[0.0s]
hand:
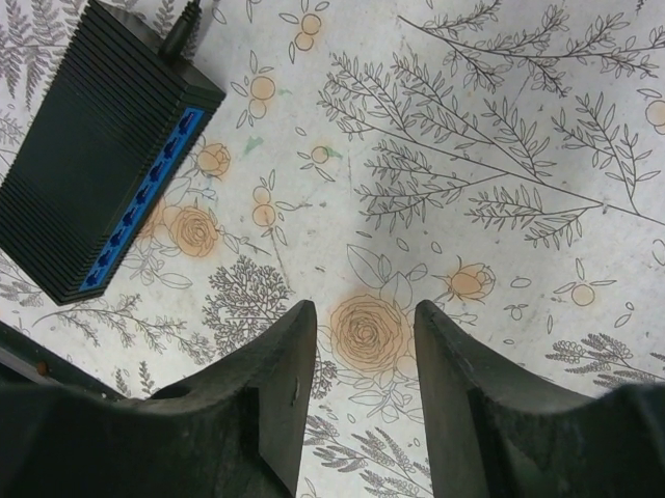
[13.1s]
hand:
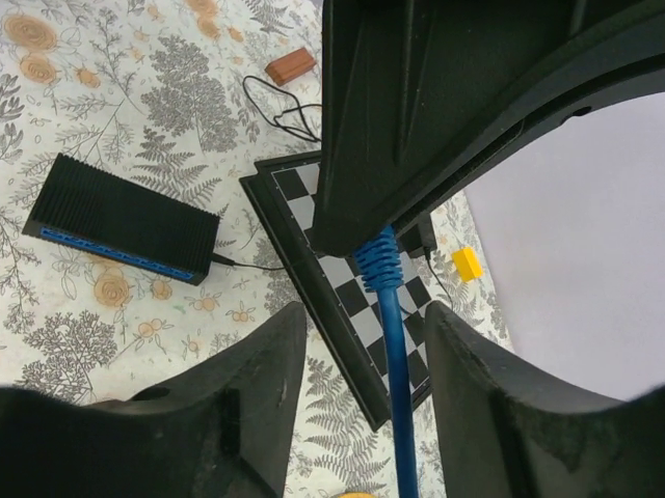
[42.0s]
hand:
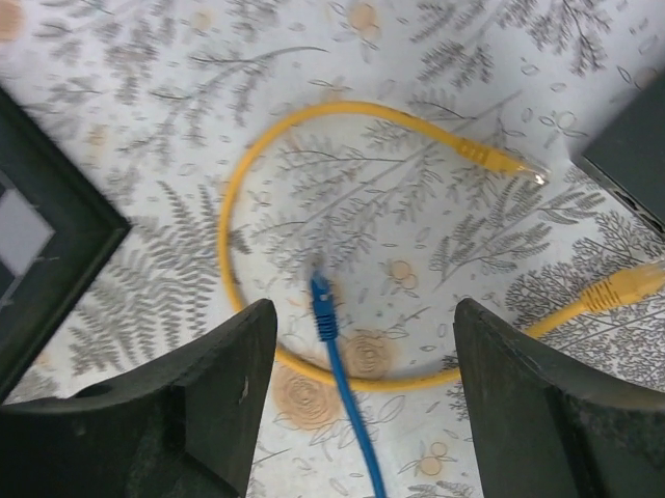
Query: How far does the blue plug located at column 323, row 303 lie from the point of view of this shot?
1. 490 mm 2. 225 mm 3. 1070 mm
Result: 2.
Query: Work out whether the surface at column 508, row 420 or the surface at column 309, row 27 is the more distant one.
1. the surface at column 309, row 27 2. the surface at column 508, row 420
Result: 1.
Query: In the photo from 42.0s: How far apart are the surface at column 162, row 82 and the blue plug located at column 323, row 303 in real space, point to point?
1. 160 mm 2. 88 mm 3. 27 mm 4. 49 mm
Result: 1.
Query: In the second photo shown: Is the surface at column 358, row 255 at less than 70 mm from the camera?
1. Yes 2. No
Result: 2.
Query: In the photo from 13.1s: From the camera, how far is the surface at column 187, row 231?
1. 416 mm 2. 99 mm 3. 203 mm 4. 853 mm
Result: 1.
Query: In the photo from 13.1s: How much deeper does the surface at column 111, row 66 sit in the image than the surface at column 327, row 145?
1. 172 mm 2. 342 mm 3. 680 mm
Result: 2.
